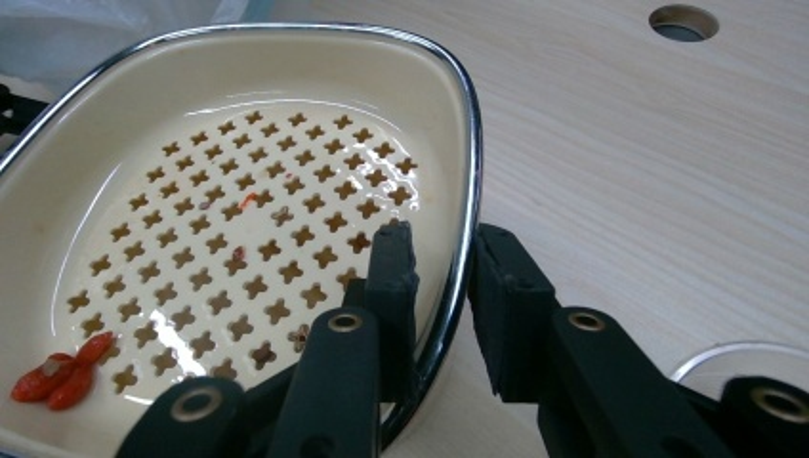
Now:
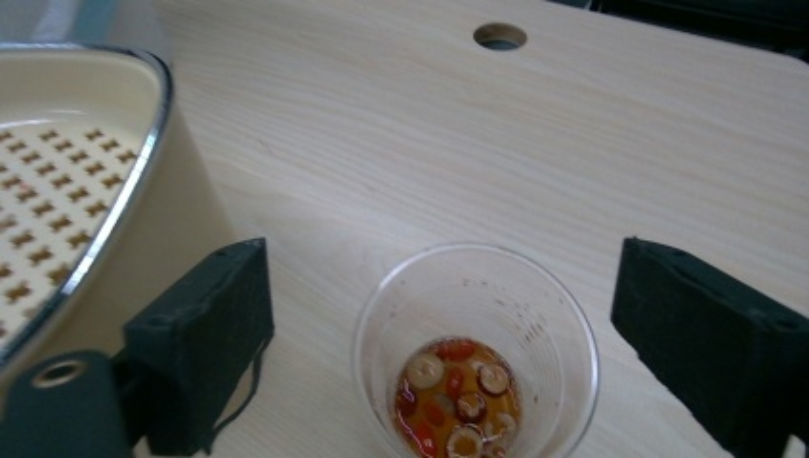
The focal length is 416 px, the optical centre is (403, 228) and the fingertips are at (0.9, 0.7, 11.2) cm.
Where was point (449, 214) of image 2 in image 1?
[629, 243]
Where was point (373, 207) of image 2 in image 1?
[540, 224]
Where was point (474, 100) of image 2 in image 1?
[653, 103]
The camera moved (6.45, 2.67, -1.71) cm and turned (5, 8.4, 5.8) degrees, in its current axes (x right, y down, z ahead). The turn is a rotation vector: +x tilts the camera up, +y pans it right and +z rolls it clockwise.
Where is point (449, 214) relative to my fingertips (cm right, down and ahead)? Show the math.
Same point in image 1: (629, 243)
Lens distortion: small
Without the rotation = (629, 243) rotated by (-5, -8.4, -5.8) degrees = (558, 259)
Parallax in x = 558 - 449 = 109 px
Pixels from centre = 558 - 403 = 155 px
Depth = (focal length * move right - pixels from centre * move ahead) / parallax = (416 * 6.45 - 155 * (-1.71)) / 109 = (2683.2 - (-265.05)) / 109 = 2948.25 / 109 = 27.0 cm
Right of the camera = (x - centre x) * depth / focal length = (449 - 403) * 27.0 / 416 = 3.0 cm
Down from the camera = (y - centre y) * depth / focal length = (214 - 228) * 27.0 / 416 = -0.9 cm
Offset = (right, down, depth) - fingertips = (3.0, -0.9, 27.0) - (0.9, 0.7, 11.2) = (2.1, -1.6, 15.8) cm
Is that point where the fingertips would close? no
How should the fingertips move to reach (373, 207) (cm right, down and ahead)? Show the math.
Same point in image 1: (540, 224)
Lens distortion: small
Without the rotation = (540, 224) rotated by (-5, -8.4, -5.8) degrees = (476, 250)
Parallax in x = 476 - 373 = 103 px
Pixels from centre = 476 - 403 = 73 px
Depth = (focal length * move right - pixels from centre * move ahead) / parallax = (416 * 6.45 - 73 * (-1.71)) / 103 = (2683.2 - (-124.83)) / 103 = 2808.03 / 103 = 27.3 cm
Right of the camera = (x - centre x) * depth / focal length = (373 - 403) * 27.3 / 416 = -2.0 cm
Down from the camera = (y - centre y) * depth / focal length = (207 - 228) * 27.3 / 416 = -1.4 cm
Offset = (right, down, depth) - fingertips = (-2.0, -1.4, 27.3) - (0.9, 0.7, 11.2) = (-2.9, -2.1, 16.1) cm
Is that point where the fingertips would close? no
